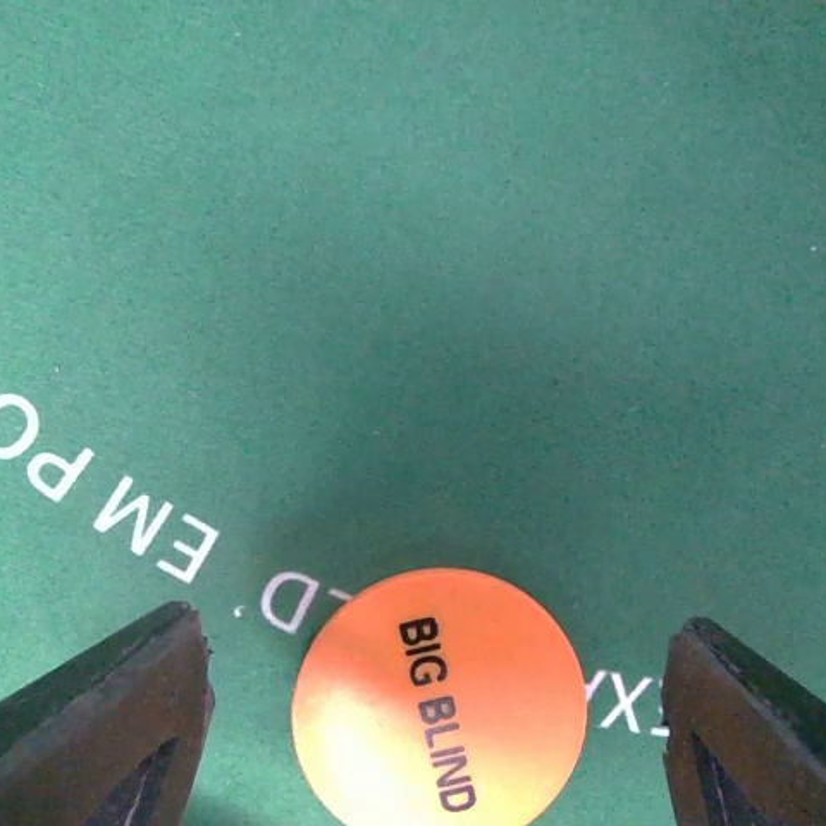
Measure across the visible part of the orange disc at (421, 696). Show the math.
Physical size ≈ 4.8 cm
Opposite edges: (295, 696), (585, 696)
Size in pixels = 585 - 295 = 290 px
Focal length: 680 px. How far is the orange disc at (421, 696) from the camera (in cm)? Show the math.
Depth = focal length * physical size / size in pixels = 680 * 4.8 / 290 = 11.3 cm
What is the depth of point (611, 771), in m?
0.117
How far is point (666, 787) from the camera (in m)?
0.118
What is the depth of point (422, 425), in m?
0.109
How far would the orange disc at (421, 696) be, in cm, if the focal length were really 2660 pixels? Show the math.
Depth = focal length * physical size / size in pixels = 2660 * 4.8 / 290 = 44.0 cm
